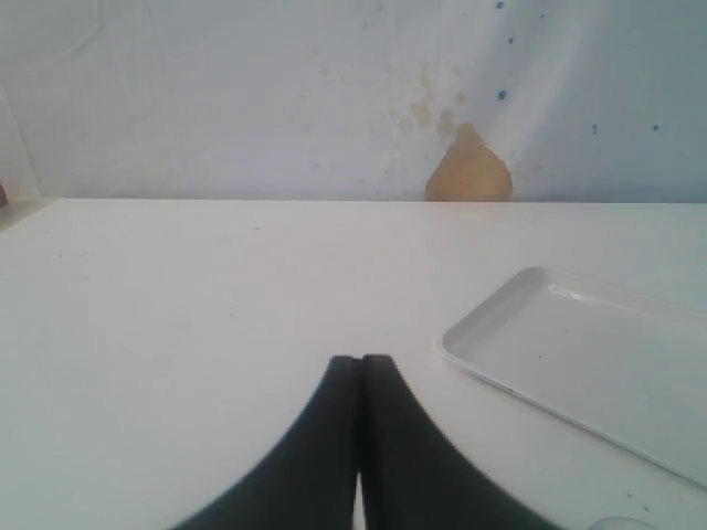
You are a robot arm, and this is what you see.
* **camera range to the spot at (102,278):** 580 millimetres
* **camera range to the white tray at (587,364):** 416 millimetres
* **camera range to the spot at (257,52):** 665 millimetres
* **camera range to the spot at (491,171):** 689 millimetres
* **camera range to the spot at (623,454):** 342 millimetres
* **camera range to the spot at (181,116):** 725 millimetres
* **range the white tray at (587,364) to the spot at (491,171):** 328 millimetres
